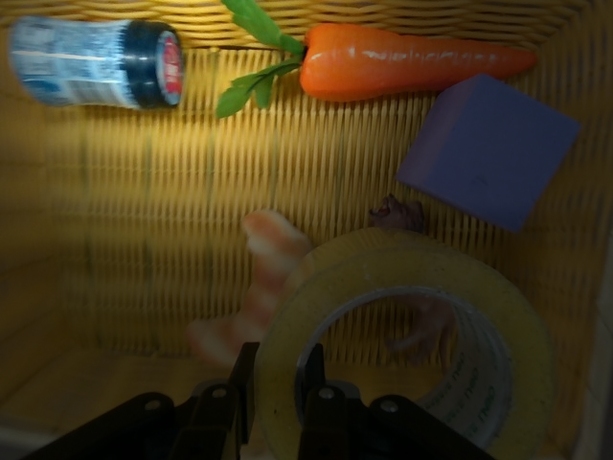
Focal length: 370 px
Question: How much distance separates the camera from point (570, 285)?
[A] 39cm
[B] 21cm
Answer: [B] 21cm

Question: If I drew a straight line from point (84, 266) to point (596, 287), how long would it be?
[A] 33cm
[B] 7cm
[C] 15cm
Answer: [A] 33cm

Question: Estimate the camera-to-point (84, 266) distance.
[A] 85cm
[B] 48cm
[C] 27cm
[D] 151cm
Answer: [C] 27cm

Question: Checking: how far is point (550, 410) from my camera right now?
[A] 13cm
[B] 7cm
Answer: [A] 13cm

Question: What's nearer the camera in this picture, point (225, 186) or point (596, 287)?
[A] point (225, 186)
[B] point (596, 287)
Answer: [B] point (596, 287)

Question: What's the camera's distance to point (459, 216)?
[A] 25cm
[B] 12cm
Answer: [A] 25cm

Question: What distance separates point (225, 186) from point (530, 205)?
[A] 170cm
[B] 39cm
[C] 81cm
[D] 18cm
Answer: [D] 18cm

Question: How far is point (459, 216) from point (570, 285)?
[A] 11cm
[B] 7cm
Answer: [B] 7cm

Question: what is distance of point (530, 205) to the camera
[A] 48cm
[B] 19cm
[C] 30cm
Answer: [B] 19cm

